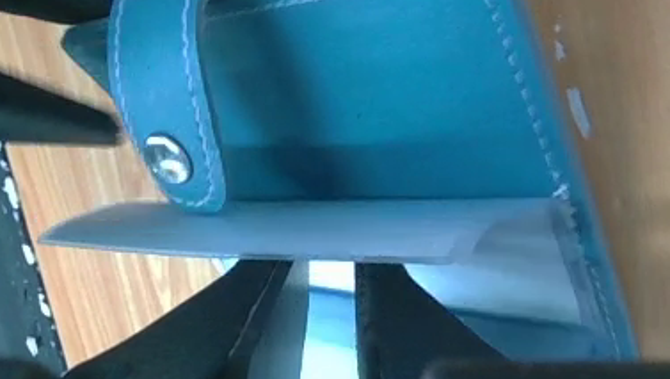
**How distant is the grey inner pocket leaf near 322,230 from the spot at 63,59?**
14.6 cm

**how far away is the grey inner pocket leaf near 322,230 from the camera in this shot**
11.8 cm

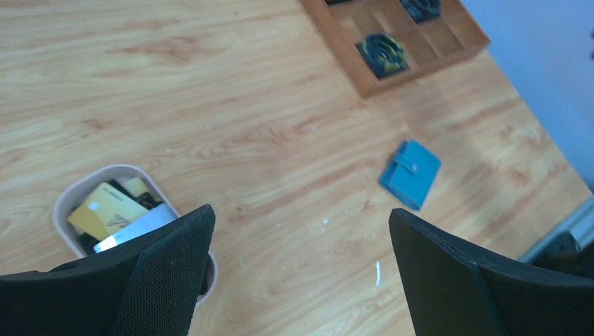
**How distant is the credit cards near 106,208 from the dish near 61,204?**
4.2 cm

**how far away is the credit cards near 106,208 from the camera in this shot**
34.4 cm

